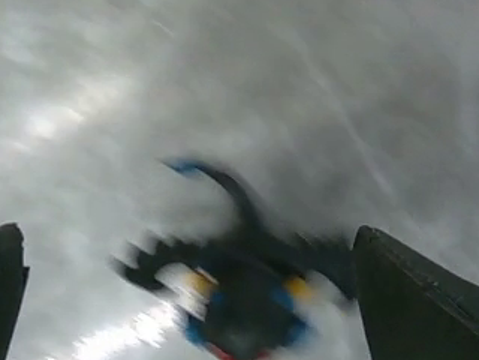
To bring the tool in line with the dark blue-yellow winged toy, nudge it right.
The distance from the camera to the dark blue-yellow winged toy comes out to one hundred ninety-seven millimetres.
